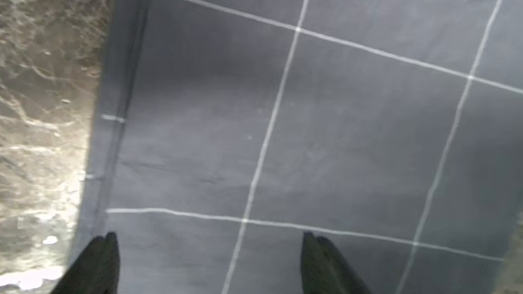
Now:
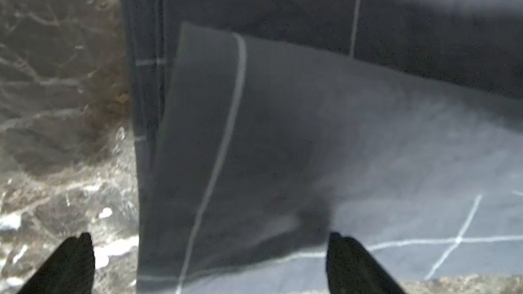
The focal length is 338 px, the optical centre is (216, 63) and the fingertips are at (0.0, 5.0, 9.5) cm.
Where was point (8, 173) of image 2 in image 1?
out of view
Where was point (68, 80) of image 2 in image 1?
[49, 124]
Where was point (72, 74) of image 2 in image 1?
[54, 120]
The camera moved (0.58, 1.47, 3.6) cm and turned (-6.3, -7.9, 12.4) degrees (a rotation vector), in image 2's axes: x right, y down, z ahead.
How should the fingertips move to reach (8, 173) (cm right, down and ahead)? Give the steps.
Match in image 1: out of view, so can't triangulate
Depth ≈ 12.0 cm
Right of the camera ≈ -7.4 cm
Down from the camera ≈ 3.7 cm
From the fingertips = (right, down, depth) − fingertips = (-7.4, 3.7, 12.0) − (0.0, 5.0, 9.5) = (-7.4, -1.3, 2.5) cm
If I closed now, would that point be between the fingertips? no
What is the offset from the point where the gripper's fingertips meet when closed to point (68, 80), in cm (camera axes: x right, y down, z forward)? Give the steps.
Match in image 1: (49, 124)
Lens distortion: small
Without the rotation = (49, 124) rotated by (6.3, 7.9, -12.4) degrees = (117, 111)
Parallax in x = 117 − 68 = 49 px
Pixels from centre = 117 − 216 = -99 px
Depth = (focal length × move right − pixels from centre × move ahead) ÷ parallax = (338 × 0.58 − (-99) × 3.6) ÷ 49 = (196.04 − (-356.4)) ÷ 49 = 552.44 ÷ 49 = 11.3 cm
Right of the camera = (x − centre x) × depth ÷ focal length = (68 − 216) × 11.3 ÷ 338 = -4.9 cm
Down from the camera = (y − centre y) × depth ÷ focal length = (80 − 63) × 11.3 ÷ 338 = 0.6 cm
From the fingertips = (right, down, depth) − fingertips = (-4.9, 0.6, 11.3) − (0.0, 5.0, 9.5) = (-4.9, -4.4, 1.8) cm
If I closed now, would that point be between the fingertips? no
